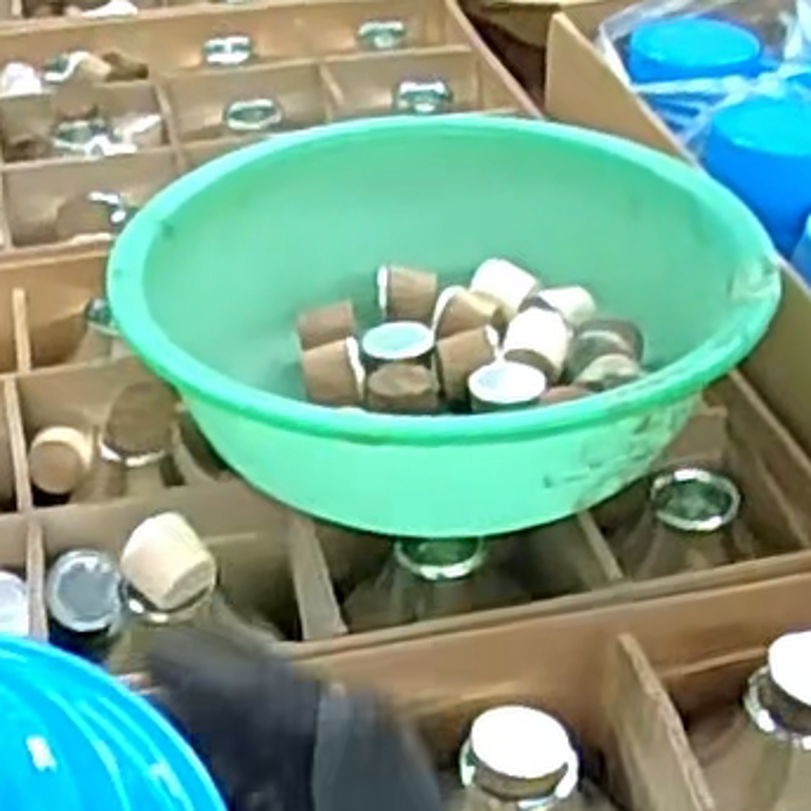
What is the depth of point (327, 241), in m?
0.864
